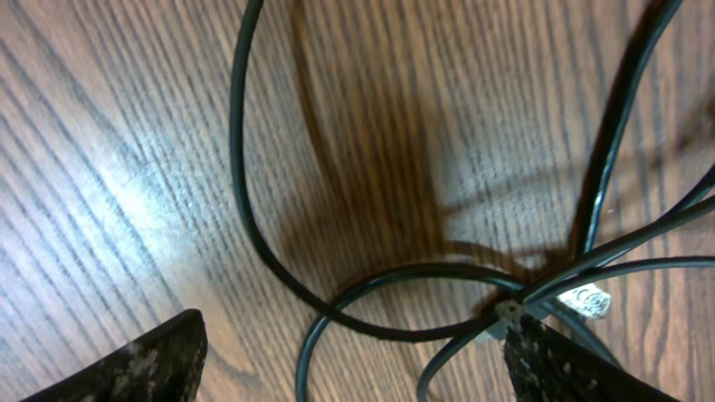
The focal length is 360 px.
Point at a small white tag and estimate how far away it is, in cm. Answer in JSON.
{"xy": [587, 299], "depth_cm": 12.7}
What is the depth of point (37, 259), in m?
0.122
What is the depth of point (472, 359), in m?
0.139
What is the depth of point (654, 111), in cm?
11.2
